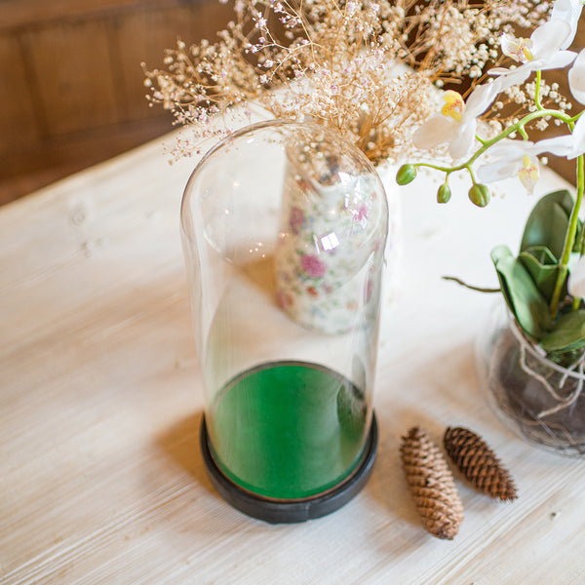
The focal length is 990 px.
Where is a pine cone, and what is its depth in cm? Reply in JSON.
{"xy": [431, 485], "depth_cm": 80.6}
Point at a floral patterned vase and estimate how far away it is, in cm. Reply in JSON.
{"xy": [328, 247], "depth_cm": 80.2}
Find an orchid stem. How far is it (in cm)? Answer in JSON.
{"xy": [568, 238], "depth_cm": 77.1}
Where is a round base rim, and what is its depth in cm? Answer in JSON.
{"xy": [291, 506], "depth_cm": 79.1}
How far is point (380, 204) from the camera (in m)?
0.79
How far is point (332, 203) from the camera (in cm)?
80.5
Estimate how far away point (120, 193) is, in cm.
109.0
